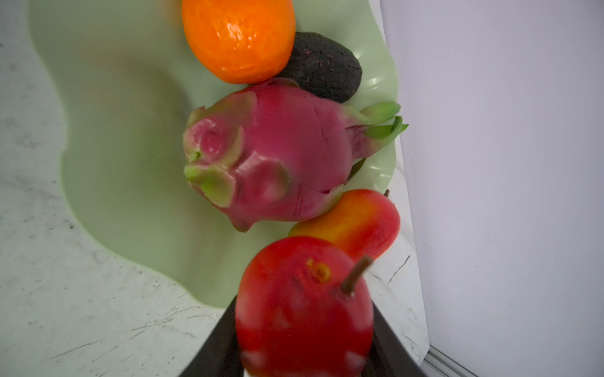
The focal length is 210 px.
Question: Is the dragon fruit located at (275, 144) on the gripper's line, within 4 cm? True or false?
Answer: False.

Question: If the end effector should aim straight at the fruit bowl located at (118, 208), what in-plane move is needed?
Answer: Needs 8.2 cm to the left and 3.3 cm up to point at the fruit bowl located at (118, 208).

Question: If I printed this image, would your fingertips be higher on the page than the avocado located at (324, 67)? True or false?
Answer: False.

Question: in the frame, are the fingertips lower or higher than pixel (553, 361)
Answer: The fingertips are higher in the frame.

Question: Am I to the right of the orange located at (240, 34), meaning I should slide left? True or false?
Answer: True.

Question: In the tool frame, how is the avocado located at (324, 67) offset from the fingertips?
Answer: Using the gripper's own axes, the move from the fingertips to the avocado located at (324, 67) is 2.0 cm to the right, 8.8 cm up and 10.3 cm forward.

